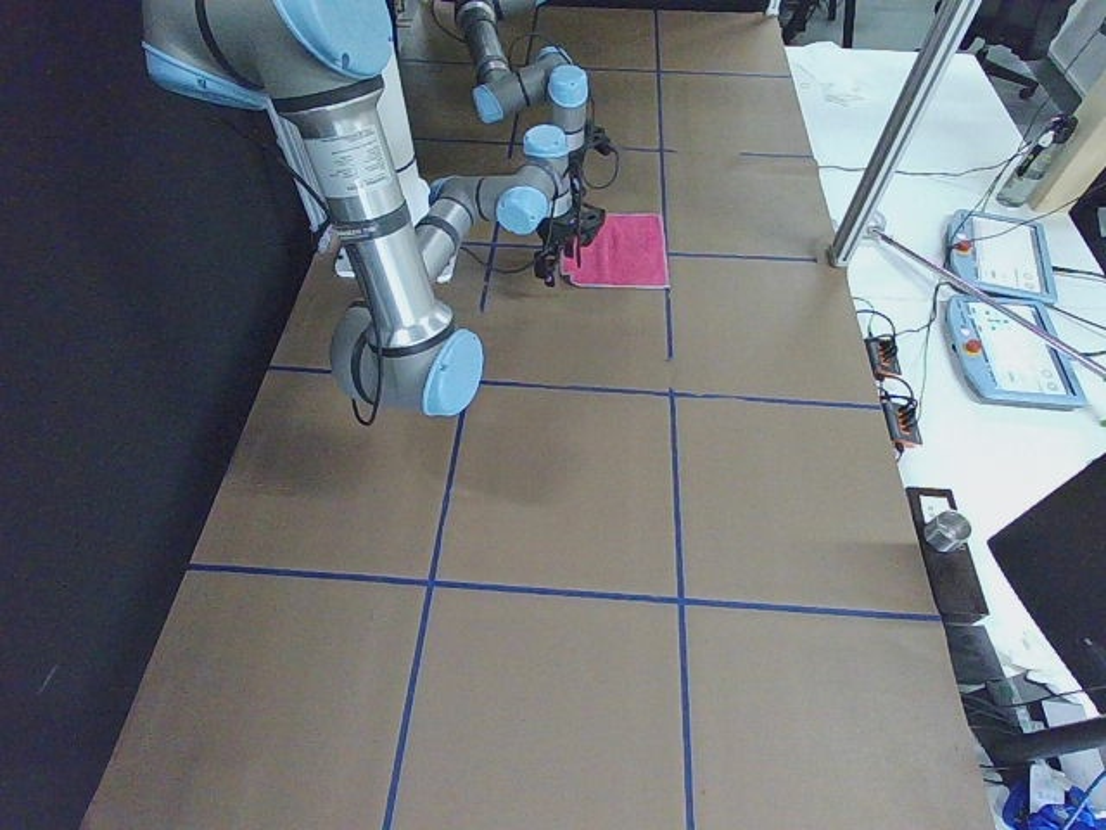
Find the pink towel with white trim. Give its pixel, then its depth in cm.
(629, 249), 146.4 cm
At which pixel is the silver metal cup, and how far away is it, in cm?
(947, 529), 108.2 cm
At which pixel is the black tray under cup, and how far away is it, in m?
(958, 588), 1.055 m
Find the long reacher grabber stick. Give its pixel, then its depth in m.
(1046, 338), 1.407 m
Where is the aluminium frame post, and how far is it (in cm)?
(946, 28), 102.4 cm
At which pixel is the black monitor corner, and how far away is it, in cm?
(1053, 554), 89.0 cm
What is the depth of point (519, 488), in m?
1.117
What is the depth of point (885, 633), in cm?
97.6
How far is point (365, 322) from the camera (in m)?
0.899
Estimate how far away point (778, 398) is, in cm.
122.9
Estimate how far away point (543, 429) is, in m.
1.185
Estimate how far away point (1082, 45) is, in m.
3.182
